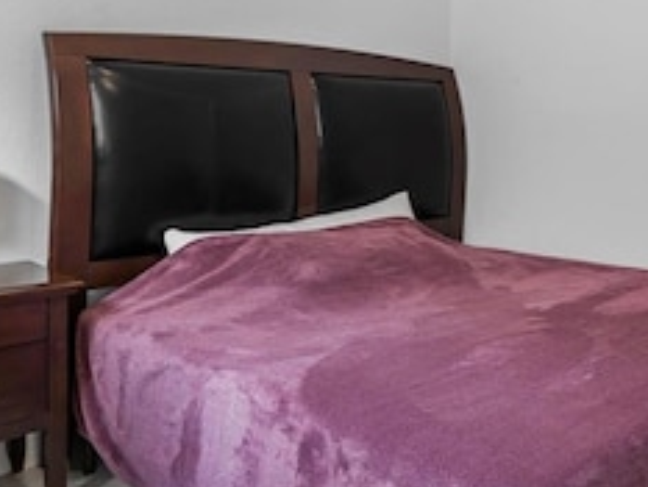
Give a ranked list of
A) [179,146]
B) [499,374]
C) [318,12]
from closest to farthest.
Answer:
[499,374]
[179,146]
[318,12]

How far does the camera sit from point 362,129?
3338 mm

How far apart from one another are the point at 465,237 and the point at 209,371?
2.21m

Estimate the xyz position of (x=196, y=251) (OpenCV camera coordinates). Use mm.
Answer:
(-387, 9, 2590)

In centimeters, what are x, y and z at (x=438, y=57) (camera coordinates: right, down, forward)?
(61, -100, 386)

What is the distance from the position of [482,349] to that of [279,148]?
1.51 metres

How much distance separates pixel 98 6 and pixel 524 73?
1911mm

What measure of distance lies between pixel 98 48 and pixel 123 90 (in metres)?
0.17

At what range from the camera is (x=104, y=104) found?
273 centimetres

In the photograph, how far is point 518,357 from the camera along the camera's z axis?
176 centimetres

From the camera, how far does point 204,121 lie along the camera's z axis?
114 inches

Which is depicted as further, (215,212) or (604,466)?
(215,212)

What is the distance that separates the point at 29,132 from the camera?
2.80 m

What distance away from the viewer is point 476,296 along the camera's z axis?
238 cm

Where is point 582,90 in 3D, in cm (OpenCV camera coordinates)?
(120, -70, 325)

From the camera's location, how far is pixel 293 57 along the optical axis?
10.5 feet

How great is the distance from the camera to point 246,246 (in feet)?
8.62

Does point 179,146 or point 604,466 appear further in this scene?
point 179,146

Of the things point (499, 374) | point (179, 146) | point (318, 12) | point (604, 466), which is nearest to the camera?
point (604, 466)

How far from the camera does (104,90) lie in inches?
108

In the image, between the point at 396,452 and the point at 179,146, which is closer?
the point at 396,452

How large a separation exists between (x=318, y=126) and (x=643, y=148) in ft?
4.63

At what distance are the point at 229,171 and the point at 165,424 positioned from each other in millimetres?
1137
